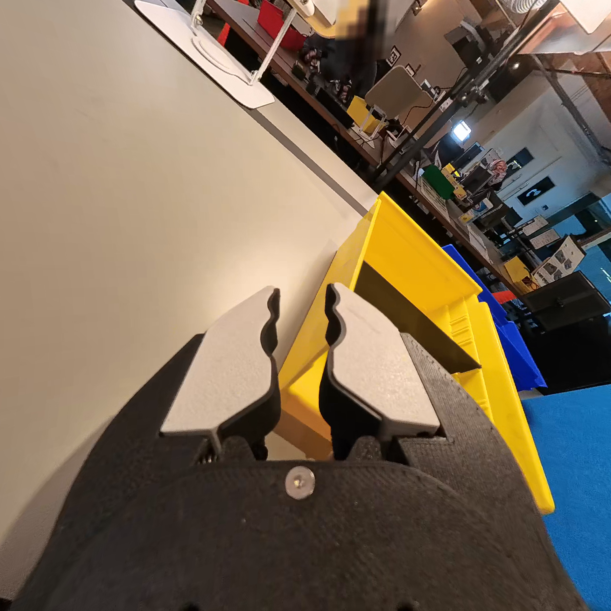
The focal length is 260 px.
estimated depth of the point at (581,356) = 1.51 metres
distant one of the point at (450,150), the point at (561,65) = the point at (561,65)
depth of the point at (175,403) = 0.07 metres
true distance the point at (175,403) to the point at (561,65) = 7.82 metres
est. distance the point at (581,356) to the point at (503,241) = 3.38 metres
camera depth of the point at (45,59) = 0.25 metres
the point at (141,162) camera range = 0.26 metres
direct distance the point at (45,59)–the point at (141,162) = 0.13 metres
